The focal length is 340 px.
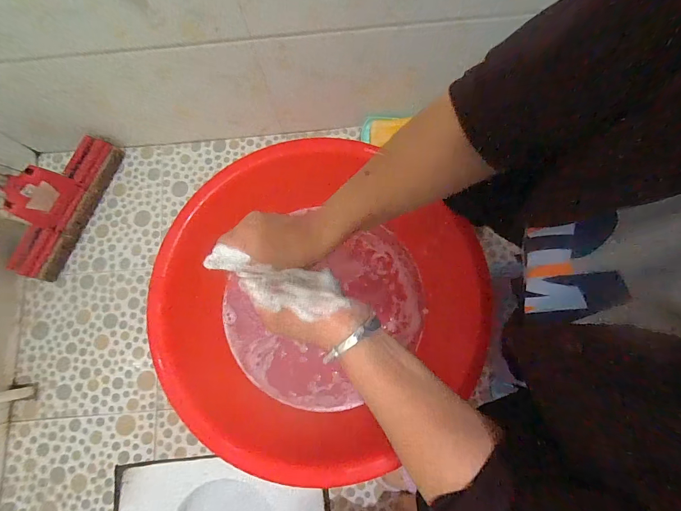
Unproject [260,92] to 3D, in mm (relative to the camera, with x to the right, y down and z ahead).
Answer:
(-156, -317, 656)

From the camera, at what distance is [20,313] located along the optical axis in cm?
71.5

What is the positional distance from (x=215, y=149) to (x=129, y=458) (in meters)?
0.669

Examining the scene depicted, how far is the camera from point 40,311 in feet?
2.360

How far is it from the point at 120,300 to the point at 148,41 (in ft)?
1.657

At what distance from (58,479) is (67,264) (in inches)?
16.82

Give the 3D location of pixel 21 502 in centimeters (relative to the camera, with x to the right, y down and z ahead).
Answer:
(-60.6, 47.0, 64.0)

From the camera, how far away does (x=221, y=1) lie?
1.546ft

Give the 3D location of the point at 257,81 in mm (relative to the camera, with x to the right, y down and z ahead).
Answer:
(-155, -323, 626)

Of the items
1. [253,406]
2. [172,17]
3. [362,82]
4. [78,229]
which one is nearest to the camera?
[172,17]

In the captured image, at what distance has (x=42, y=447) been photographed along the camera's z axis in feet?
2.168

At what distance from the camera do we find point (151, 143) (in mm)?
777

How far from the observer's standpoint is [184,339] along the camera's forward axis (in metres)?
0.557

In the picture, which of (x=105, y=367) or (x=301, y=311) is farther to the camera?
(x=105, y=367)

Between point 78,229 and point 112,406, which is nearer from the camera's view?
point 112,406

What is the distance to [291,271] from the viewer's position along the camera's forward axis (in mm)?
323

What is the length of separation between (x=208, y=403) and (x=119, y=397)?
29.6 centimetres

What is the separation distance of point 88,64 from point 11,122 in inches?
10.60

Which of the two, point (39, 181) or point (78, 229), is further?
point (78, 229)

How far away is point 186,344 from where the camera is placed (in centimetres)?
55.6

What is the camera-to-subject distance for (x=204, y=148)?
784mm

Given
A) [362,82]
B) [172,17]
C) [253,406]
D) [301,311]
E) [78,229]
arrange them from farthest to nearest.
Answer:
[78,229] > [362,82] > [253,406] > [172,17] > [301,311]

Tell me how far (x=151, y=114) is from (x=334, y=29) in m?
0.410
